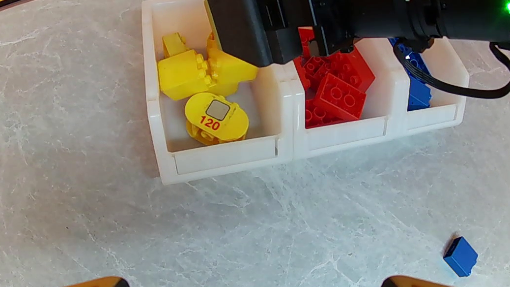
<question>With x counting up from the image's left edge, would assigning the yellow lego at pixel [216, 120]'s x to the blue lego at pixel [461, 257] by mistake give an x that is too small or too large?</question>
<answer>too small</answer>
<question>Of the blue lego at pixel [461, 257] or the yellow lego at pixel [216, 120], which would a left-moving sweep hit last?</question>
<answer>the yellow lego</answer>
<question>If you swept your eyes down from the top edge of the picture, which of the blue lego at pixel [461, 257] or the yellow lego at pixel [216, 120] would you come to first?</question>
<answer>the yellow lego</answer>
